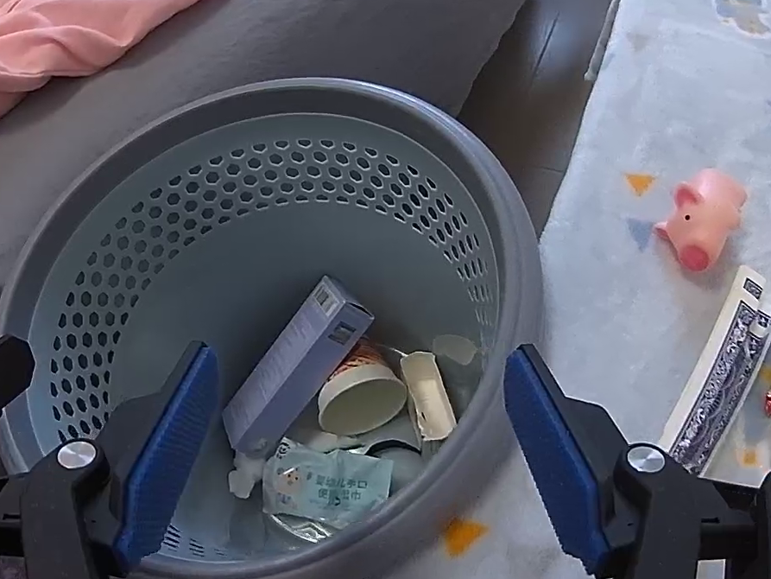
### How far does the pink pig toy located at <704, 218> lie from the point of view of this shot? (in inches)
About 7.0 inches from the camera.

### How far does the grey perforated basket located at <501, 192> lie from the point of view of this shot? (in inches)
About 8.4 inches from the camera.

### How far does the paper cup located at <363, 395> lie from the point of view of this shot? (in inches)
About 15.0 inches from the camera.

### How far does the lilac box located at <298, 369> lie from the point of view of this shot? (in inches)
About 14.7 inches from the camera.

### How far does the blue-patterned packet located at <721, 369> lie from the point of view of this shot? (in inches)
About 6.0 inches from the camera.

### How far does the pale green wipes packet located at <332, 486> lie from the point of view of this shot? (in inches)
About 13.8 inches from the camera.

